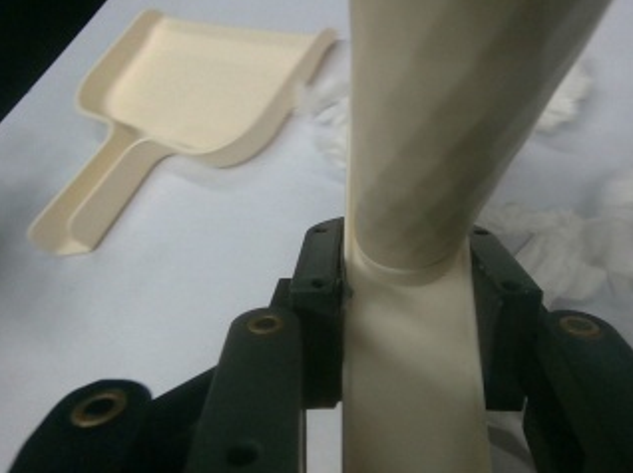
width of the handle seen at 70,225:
3 cm
